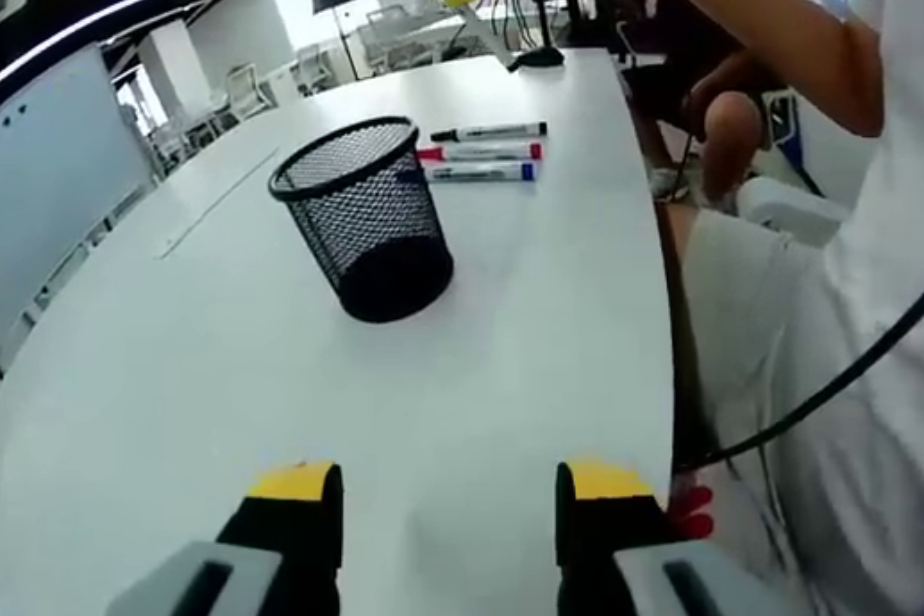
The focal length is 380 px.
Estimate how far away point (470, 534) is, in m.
0.130
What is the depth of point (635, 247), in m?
0.222
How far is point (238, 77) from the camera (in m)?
3.044
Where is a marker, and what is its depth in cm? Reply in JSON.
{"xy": [506, 131], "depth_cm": 37.8}
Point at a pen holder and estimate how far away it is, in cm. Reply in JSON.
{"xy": [354, 190], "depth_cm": 16.9}
